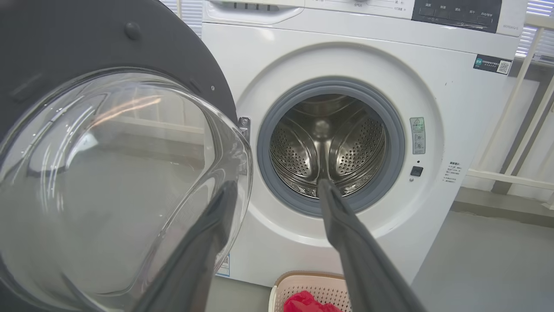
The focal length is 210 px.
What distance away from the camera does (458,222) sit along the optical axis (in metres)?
1.237

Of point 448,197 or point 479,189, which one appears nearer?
point 448,197

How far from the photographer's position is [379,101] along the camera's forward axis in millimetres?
434

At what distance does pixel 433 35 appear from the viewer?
0.360 metres

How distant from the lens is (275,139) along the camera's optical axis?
0.517 meters

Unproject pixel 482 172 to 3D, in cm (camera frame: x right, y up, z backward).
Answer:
(126.3, -3.5, -124.7)

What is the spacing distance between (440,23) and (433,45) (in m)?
0.040

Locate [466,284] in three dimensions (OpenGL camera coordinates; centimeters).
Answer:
(77.0, -48.1, -81.9)

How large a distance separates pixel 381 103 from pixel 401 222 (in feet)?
0.968

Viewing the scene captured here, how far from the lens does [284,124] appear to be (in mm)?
513

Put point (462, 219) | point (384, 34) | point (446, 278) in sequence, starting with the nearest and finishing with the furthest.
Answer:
point (384, 34), point (446, 278), point (462, 219)

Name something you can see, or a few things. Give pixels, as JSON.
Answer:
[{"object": "door", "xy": [108, 182]}]

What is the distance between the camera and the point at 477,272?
891 millimetres

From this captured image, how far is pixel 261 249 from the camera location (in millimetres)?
604

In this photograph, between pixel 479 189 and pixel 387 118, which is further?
pixel 479 189

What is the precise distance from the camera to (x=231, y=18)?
0.409 metres

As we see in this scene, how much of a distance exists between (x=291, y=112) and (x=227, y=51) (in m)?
0.191

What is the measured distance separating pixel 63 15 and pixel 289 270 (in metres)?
0.659
